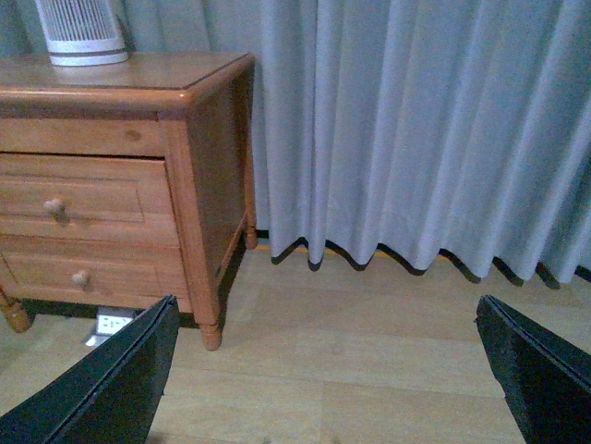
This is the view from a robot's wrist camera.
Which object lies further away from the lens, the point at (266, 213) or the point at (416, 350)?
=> The point at (266, 213)
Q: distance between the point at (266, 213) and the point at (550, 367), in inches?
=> 35.3 in
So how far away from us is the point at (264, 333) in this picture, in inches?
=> 30.9 in
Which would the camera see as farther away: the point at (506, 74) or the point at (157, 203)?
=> The point at (506, 74)
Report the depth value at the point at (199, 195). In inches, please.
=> 21.0 in
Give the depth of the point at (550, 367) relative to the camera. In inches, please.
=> 3.0 in
